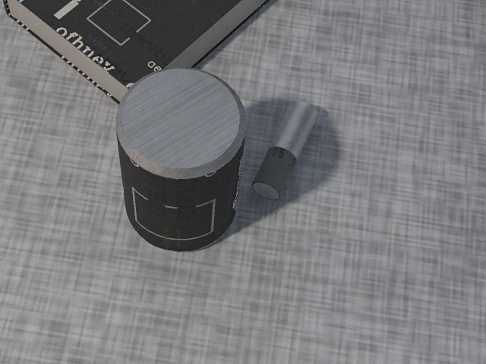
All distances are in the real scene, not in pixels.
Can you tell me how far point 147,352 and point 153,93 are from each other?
0.529 feet

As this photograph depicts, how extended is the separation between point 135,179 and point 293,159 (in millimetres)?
132

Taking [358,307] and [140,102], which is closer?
[140,102]

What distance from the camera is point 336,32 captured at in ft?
2.260

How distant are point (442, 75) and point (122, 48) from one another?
9.22 inches

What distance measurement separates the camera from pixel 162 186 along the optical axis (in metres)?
0.514

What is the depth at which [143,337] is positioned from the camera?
0.570 metres

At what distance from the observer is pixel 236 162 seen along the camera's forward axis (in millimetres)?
527

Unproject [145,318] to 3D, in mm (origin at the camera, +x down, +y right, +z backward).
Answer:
(85, -61, -576)

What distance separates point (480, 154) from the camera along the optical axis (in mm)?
647

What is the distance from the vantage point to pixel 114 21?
0.641 metres

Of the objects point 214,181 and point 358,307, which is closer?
point 214,181

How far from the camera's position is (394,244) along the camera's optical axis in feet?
2.001

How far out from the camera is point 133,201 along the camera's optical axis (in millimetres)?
558

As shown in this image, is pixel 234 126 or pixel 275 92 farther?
pixel 275 92

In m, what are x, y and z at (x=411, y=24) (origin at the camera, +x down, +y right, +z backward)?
(-0.119, 0.128, -0.697)

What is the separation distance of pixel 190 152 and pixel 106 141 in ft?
0.467
